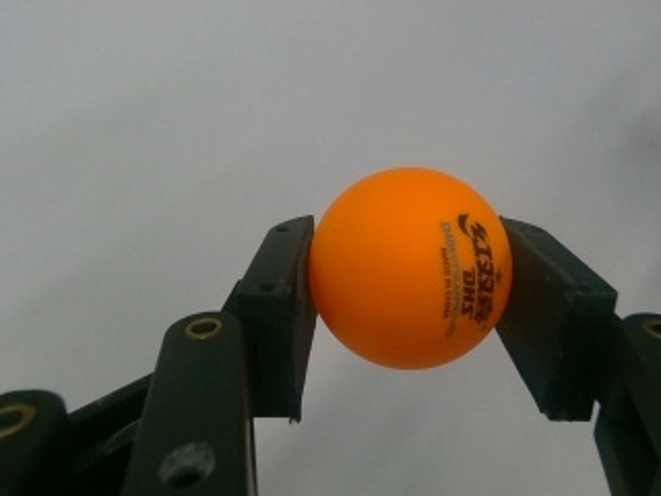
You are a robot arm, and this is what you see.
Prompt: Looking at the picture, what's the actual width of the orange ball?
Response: 4.0 cm.

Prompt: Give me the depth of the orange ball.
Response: 8.2 cm.

